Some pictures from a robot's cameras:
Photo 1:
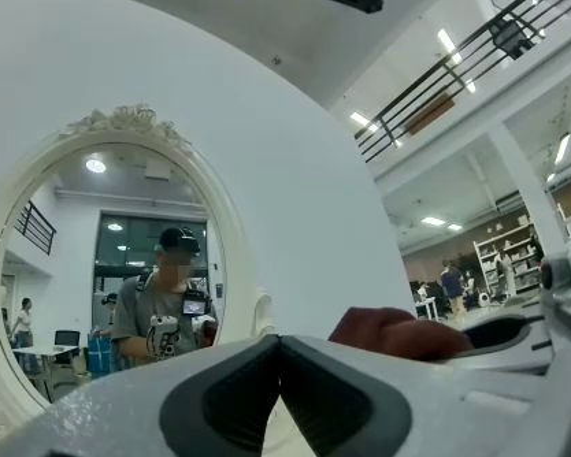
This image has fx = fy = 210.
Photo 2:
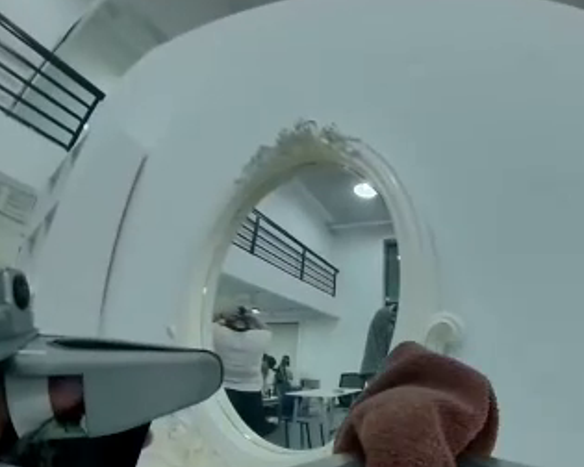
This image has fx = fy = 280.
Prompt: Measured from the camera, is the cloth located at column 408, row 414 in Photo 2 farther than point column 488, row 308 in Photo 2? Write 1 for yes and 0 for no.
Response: 0

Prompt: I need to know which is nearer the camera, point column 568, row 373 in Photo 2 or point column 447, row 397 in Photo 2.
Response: Point column 447, row 397 in Photo 2, I think.

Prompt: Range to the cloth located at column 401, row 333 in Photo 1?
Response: 12.8 centimetres from the camera.

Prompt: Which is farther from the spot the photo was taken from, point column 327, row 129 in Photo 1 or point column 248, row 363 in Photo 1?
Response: Farther: point column 327, row 129 in Photo 1

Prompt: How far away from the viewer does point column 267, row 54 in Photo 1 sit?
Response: Maybe 347.0 centimetres.

